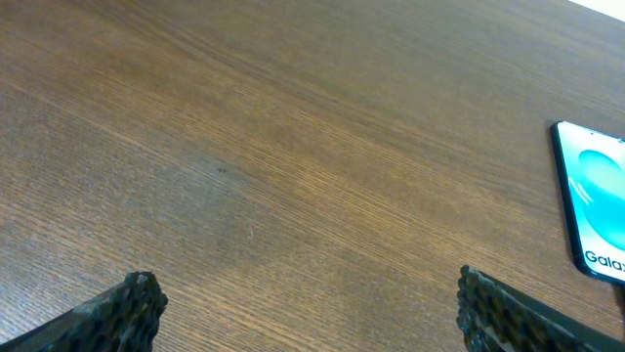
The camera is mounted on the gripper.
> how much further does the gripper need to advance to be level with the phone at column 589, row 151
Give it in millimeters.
204 millimeters
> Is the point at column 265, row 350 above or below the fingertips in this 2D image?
below
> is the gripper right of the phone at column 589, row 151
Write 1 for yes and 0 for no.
0
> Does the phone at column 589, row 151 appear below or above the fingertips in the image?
above
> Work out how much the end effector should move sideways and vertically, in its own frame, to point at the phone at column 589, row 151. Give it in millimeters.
right by 259 millimeters, down by 36 millimeters
